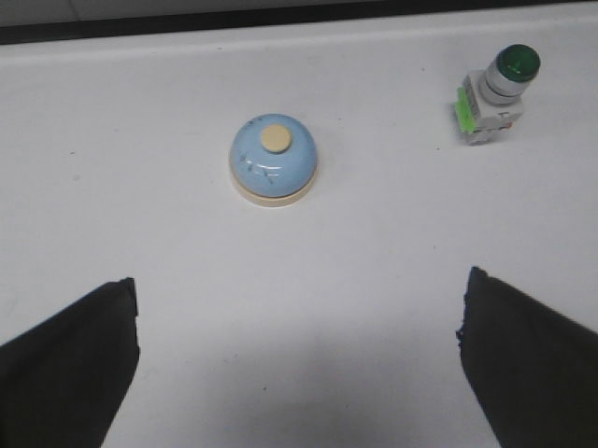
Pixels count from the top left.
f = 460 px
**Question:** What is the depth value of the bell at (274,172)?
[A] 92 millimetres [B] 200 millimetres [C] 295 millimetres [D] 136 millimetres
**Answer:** C

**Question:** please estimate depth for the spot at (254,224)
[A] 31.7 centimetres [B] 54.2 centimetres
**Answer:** A

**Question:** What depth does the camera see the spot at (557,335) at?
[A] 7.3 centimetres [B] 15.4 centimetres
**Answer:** A

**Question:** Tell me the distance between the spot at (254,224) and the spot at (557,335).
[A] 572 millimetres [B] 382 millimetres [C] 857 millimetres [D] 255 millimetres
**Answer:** D

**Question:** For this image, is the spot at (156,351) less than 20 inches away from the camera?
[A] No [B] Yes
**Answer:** B

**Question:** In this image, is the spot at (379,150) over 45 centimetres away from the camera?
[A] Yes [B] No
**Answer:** B

